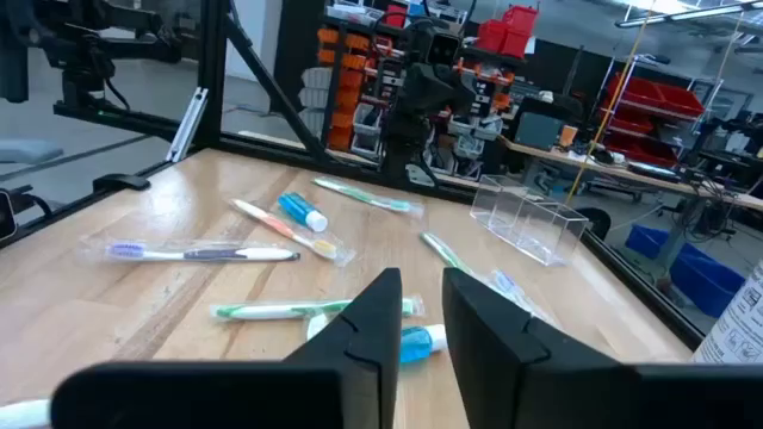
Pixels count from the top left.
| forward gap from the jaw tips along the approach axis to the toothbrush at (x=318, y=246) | 32.9 cm |
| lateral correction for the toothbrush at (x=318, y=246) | Left |
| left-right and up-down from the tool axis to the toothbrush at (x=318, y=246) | Left 9.0 cm, down 14.2 cm |
